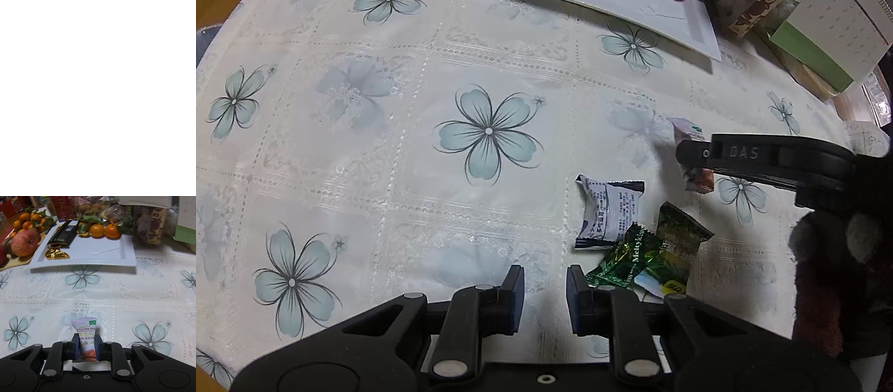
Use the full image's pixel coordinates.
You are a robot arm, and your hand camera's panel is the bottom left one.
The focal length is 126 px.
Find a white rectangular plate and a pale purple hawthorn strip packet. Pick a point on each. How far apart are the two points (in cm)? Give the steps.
White rectangular plate: at (101, 251), depth ≈ 27.8 cm
Pale purple hawthorn strip packet: at (85, 328), depth ≈ 14.3 cm
Difference in the image plane ≈ 16.0 cm
Depth difference = 27.8 − 14.3 = 13.5 cm
Distance = √(difference in the image plane² + depth difference²) = √(16.0² + 13.5²) = 20.9 cm
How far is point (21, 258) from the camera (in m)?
0.33
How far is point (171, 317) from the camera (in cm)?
18.7
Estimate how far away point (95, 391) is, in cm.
4.5
